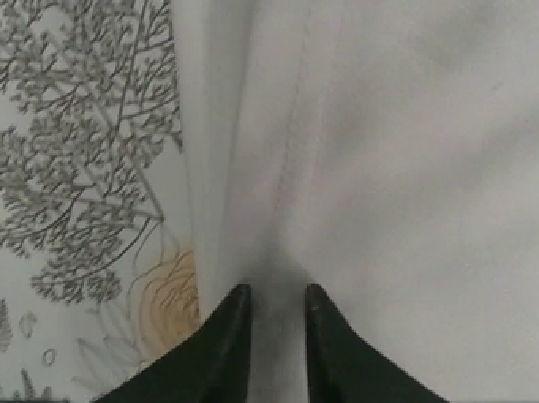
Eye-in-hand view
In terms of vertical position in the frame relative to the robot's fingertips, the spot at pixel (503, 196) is further up.
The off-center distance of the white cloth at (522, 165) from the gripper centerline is 6 cm to the right.
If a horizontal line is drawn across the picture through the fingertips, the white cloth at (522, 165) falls above it.
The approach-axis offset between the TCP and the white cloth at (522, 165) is 2 cm.
